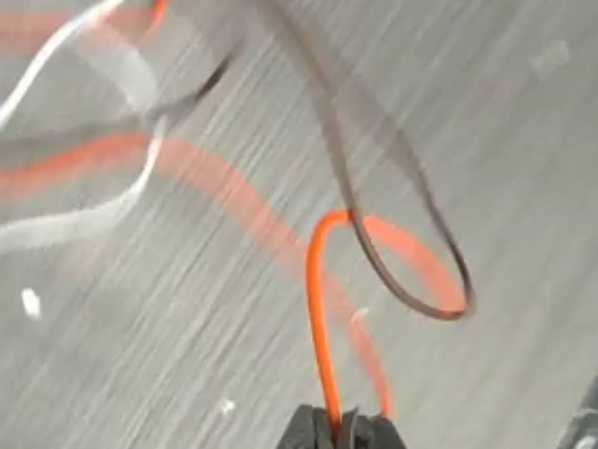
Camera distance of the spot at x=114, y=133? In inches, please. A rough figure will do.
About 9 inches.

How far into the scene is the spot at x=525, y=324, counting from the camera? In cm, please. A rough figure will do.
Close to 31 centimetres.

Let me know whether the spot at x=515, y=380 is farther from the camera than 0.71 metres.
Nope

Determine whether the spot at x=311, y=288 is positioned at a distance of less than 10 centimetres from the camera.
Nope

